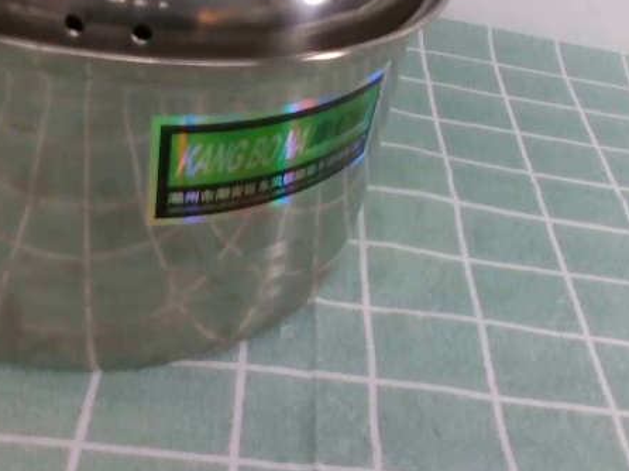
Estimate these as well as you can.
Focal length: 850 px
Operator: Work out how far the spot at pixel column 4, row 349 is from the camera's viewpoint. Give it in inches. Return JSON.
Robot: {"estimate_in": 11.2}
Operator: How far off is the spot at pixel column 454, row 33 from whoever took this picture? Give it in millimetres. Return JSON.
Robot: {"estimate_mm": 551}
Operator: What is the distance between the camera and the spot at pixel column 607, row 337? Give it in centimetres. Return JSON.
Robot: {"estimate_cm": 35.7}
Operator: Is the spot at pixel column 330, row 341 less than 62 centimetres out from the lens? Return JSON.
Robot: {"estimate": true}
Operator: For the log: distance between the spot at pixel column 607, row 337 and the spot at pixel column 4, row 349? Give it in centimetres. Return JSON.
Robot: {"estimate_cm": 23.5}
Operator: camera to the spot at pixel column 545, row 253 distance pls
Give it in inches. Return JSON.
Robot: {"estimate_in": 15.5}
